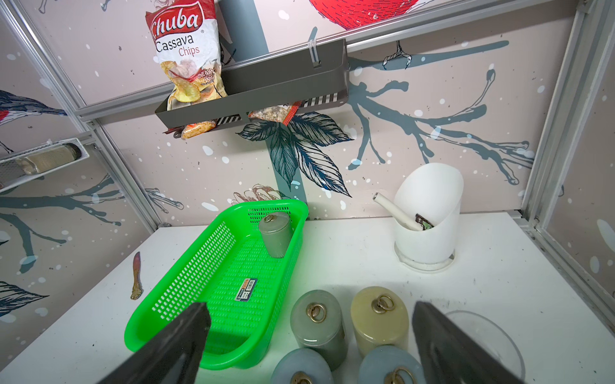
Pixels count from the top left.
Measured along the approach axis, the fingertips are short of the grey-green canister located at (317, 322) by 0.133 m.
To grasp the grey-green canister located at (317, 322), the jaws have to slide right.
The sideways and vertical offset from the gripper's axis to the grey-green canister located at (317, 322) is 0.011 m right and 0.205 m down.
